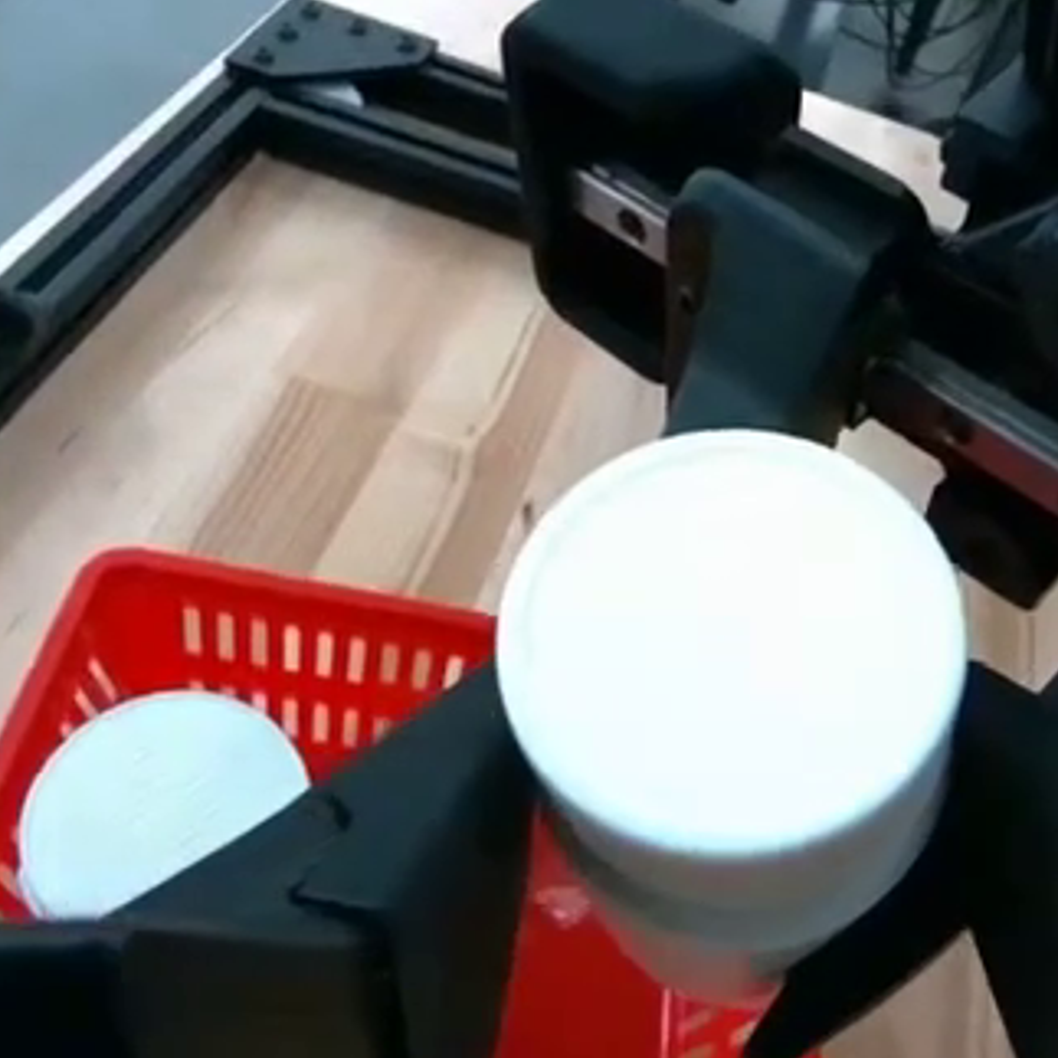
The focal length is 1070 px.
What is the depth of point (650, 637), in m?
0.080
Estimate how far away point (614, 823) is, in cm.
7.4
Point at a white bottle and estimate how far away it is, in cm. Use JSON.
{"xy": [728, 604], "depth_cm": 8.1}
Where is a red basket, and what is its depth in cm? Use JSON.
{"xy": [335, 656], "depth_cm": 22.7}
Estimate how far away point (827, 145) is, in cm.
14.1
